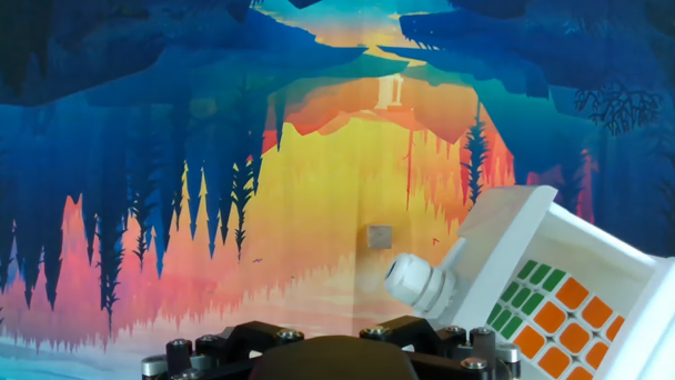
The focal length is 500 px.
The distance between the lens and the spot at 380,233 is 0.434m.
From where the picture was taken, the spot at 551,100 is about 0.448m away.
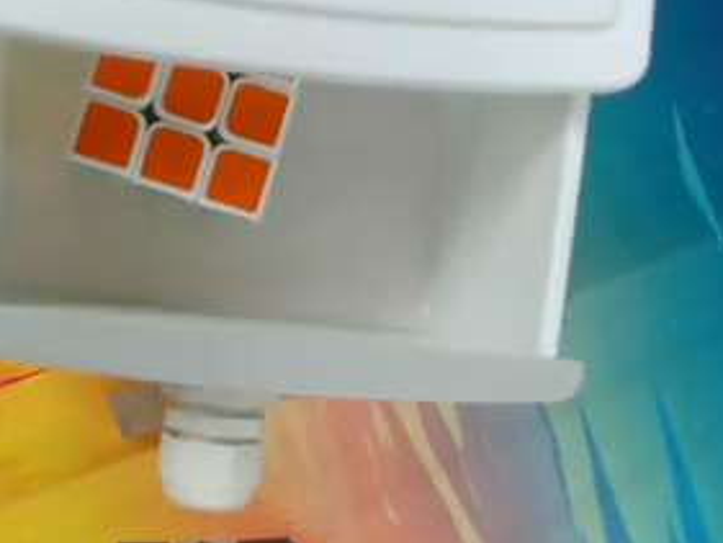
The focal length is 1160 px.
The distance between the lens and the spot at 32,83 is 0.308m.
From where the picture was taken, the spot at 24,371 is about 0.449m away.
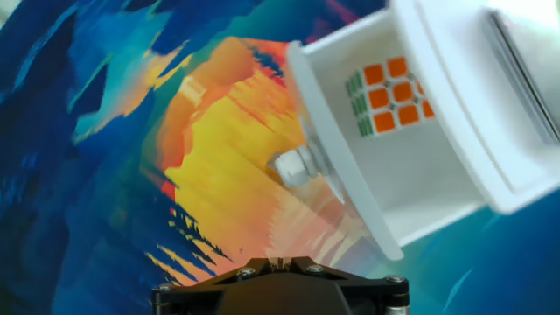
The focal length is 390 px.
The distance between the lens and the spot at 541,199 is 0.468m.
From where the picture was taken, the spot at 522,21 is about 0.252m away.
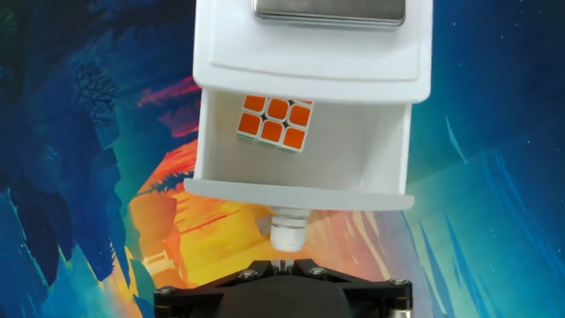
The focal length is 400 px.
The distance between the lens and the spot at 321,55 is 0.279m.
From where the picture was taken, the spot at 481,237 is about 0.495m away.
